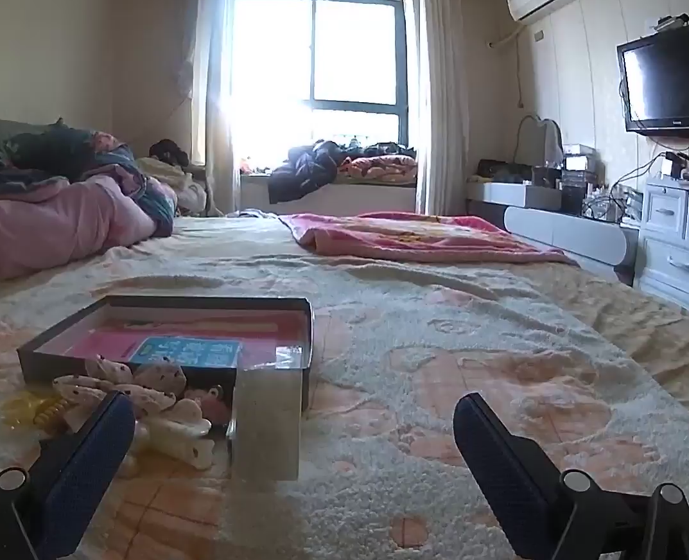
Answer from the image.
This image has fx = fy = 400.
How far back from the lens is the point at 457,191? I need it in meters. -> I'd say 3.025 meters.
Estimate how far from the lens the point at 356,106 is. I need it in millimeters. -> Roughly 3428 millimeters from the viewpoint.
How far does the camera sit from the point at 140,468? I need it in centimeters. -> Depth: 22.0 centimeters.
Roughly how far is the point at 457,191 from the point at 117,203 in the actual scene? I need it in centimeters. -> roughly 261.2 centimeters
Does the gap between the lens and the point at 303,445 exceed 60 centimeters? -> nope
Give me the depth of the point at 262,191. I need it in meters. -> It's roughly 2.948 meters from the lens.
